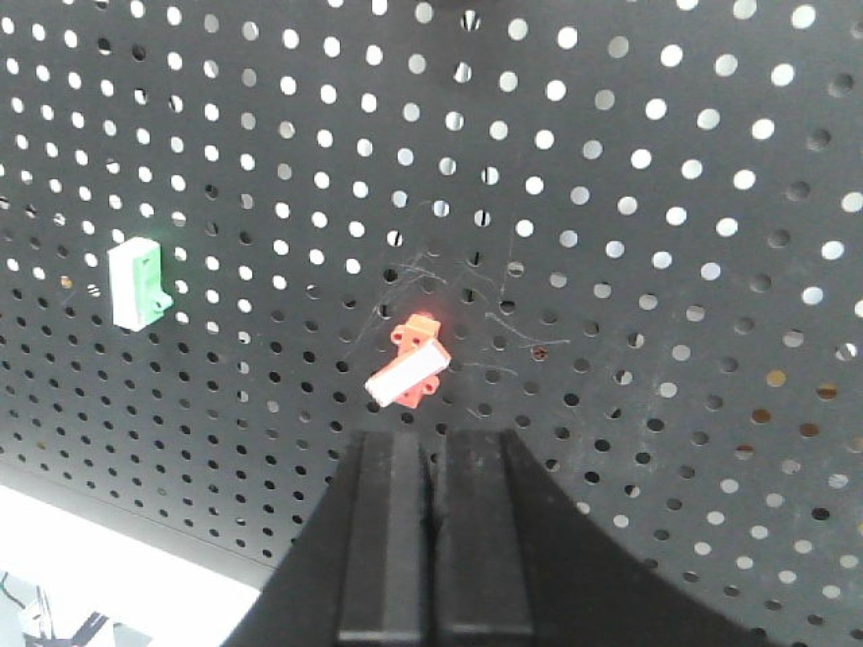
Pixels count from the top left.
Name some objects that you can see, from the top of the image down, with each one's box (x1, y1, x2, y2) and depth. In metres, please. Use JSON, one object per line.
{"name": "black perforated metal panel", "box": [0, 0, 863, 647], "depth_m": 0.278}
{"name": "green plastic block", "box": [108, 237, 173, 332], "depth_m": 0.291}
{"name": "orange plastic block", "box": [367, 313, 452, 408], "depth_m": 0.259}

